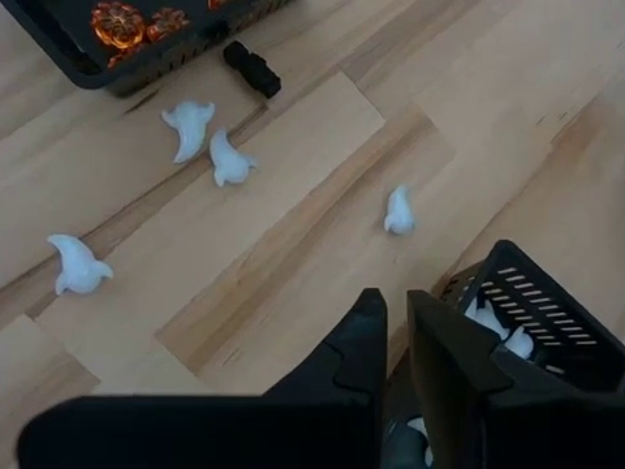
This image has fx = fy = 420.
does the gripper need to shift left to line up with the white ghost near column 82, row 269
True or false?
True.

how much do we shift the wrist sideways to center the fingers on the small black toy near column 248, row 63
(in centimetres) Just the number. Count right as positive.
-7.3

What depth does the camera see the small black toy near column 248, row 63 at? (in centimetres) Just the number.
22.4

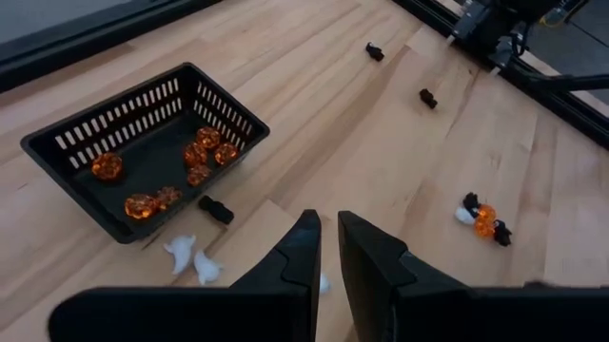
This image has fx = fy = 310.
does the gripper need to shift left to line up with the orange rounded decoration near column 207, row 136
True or false?
True.

how much do we shift the wrist sideways to center the fingers on the white ghost near column 181, row 245
(in centimetres) Just the number. Positive means right.
-11.6

What depth does the camera see the orange rounded decoration near column 207, row 136 at? (in centimetres) Just the number.
31.8

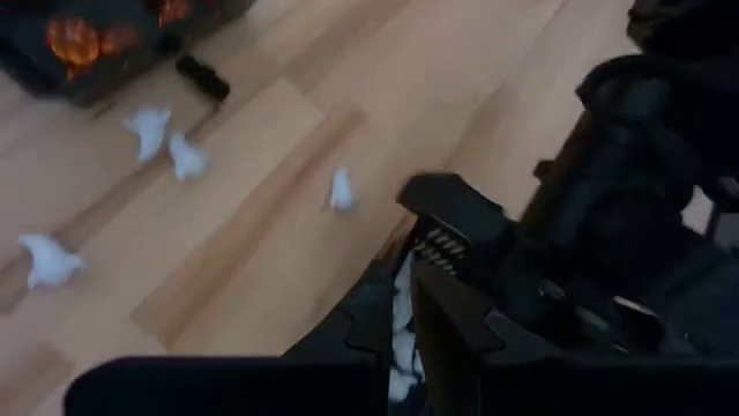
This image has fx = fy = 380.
does the gripper need to shift left to line up with the white ghost near column 54, row 261
True or false?
True.

how much do we shift the wrist sideways to center the fingers on the orange rounded decoration near column 73, row 39
(in centimetres) Just the number. Use signs: + is right.
-17.5

What depth does the camera see the orange rounded decoration near column 73, row 39 at? (in centimetres) Just the number.
20.4

